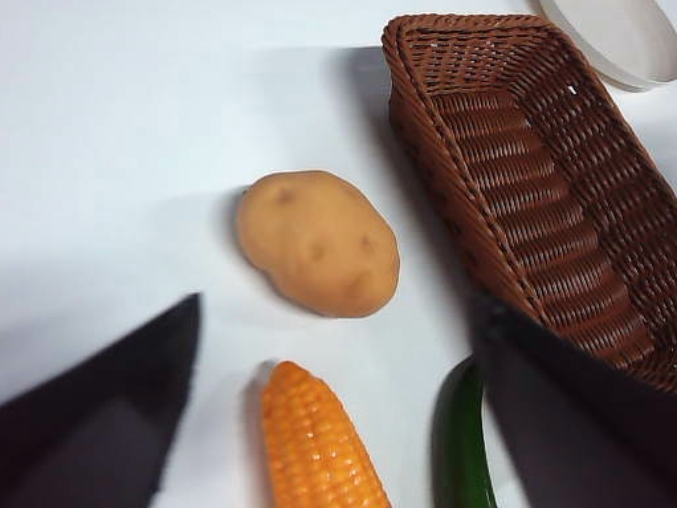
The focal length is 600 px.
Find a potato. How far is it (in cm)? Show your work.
Position in the image: (317, 242)
Edge pixels: (259, 179), (381, 308)
Size in the image = √((381 − 259)² + (308 − 179)²) = 178 px
True size ≈ 9.1 cm
Distance = focal length × true size ÷ size in the image = 600 × 9.1 ÷ 178 = 30.7 cm
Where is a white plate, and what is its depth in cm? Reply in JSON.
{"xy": [606, 11], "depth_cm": 69.3}
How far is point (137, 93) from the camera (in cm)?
36.3
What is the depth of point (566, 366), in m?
0.095
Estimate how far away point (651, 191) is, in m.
0.416
